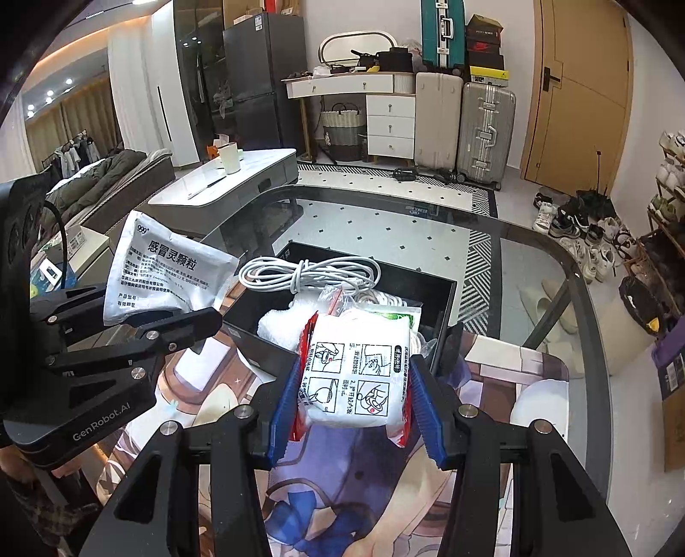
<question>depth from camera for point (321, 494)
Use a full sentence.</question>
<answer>The distance between the camera and point (321, 494) comes out to 16.6 cm.</answer>
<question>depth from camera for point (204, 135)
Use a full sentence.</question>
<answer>The distance between the camera and point (204, 135) comes out to 205.3 cm.</answer>
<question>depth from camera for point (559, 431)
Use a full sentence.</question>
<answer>The distance between the camera and point (559, 431) comes out to 17.7 cm.</answer>
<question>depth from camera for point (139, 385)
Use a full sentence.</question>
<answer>The distance between the camera and point (139, 385) comes out to 7.4 cm.</answer>
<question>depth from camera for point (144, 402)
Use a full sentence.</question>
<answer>The distance between the camera and point (144, 402) comes out to 7.5 cm.</answer>
